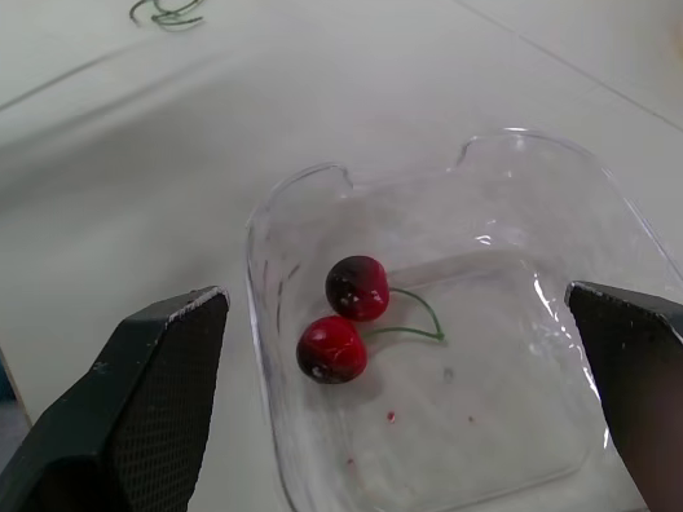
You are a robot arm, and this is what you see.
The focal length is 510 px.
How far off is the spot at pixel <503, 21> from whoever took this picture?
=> 387 millimetres
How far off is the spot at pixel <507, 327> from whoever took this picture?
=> 242 millimetres
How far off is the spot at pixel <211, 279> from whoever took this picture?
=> 272 millimetres
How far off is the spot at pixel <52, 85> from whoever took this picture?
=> 381 millimetres
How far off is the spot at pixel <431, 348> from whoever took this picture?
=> 240 millimetres
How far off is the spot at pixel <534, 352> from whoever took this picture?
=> 235 millimetres
